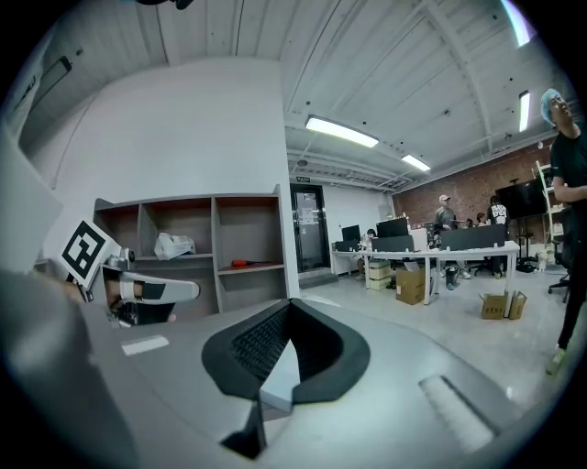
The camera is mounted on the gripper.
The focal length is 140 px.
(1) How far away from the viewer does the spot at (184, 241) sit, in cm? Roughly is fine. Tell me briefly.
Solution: From where the picture was taken, the spot at (184, 241) is about 43 cm away.
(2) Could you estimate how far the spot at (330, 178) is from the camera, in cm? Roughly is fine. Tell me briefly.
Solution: From where the picture was taken, the spot at (330, 178) is about 338 cm away.
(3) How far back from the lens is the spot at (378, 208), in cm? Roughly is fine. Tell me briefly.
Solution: From where the picture was taken, the spot at (378, 208) is about 422 cm away.
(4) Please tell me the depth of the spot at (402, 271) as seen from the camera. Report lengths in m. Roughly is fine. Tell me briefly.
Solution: The range from the camera to the spot at (402, 271) is 1.69 m.
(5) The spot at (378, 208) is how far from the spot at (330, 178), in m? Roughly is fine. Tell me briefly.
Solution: Straight-line distance, the spot at (330, 178) to the spot at (378, 208): 2.16 m.
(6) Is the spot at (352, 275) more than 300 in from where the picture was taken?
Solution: nope
